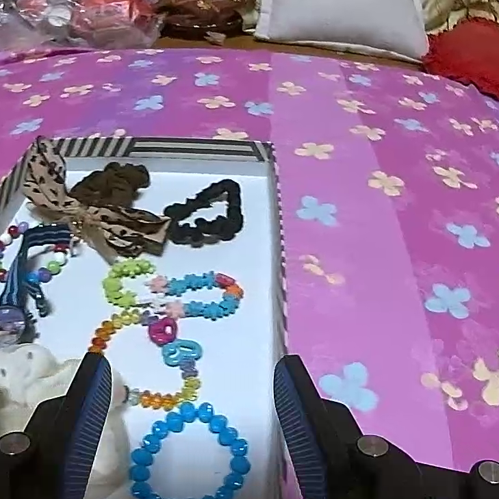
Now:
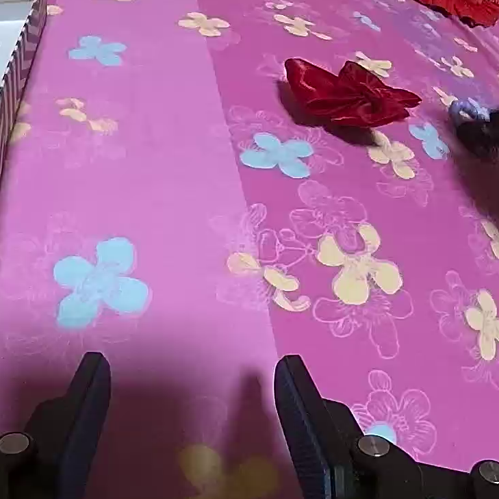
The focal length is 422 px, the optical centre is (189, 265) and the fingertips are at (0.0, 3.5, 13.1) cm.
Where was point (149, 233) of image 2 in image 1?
[375, 359]
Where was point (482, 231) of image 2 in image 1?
out of view
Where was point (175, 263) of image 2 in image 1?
[391, 379]
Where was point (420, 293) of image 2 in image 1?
out of view
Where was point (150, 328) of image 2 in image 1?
[377, 420]
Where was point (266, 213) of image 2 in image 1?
[443, 345]
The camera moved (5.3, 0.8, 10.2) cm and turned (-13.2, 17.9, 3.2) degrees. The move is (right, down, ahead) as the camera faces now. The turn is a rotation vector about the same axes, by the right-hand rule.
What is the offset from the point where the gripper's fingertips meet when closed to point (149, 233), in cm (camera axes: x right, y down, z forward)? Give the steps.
Same point in image 1: (375, 359)
Lens distortion: too large to triangulate
Depth by eye ≈ 17.4 cm
Right of the camera = (x − centre x) × depth ÷ focal length = (149 − 189) × 17.4 ÷ 422 = -1.6 cm
Down from the camera = (y − centre y) × depth ÷ focal length = (233 − 265) × 17.4 ÷ 422 = -1.3 cm
From the fingertips = (right, down, depth) − fingertips = (-1.6, -1.3, 17.4) − (0.0, 3.5, 13.1) = (-1.6, -4.8, 4.3) cm
Between the fingers? no
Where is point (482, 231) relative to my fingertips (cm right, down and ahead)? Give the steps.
Same point in image 1: out of view, so can't triangulate
Depth by eye ≈ 22.5 cm
Right of the camera ≈ 19.0 cm
Down from the camera ≈ -2.2 cm
From the fingertips = (right, down, depth) − fingertips = (19.0, -2.2, 22.5) − (0.0, 3.5, 13.1) = (19.0, -5.7, 9.4) cm
Between the fingers? no
